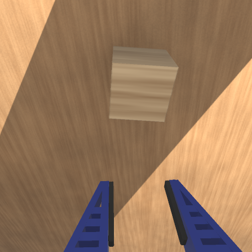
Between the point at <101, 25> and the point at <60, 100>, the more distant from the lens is the point at <60, 100>.
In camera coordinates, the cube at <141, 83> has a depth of 11 centimetres.
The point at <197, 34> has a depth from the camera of 12 centimetres.
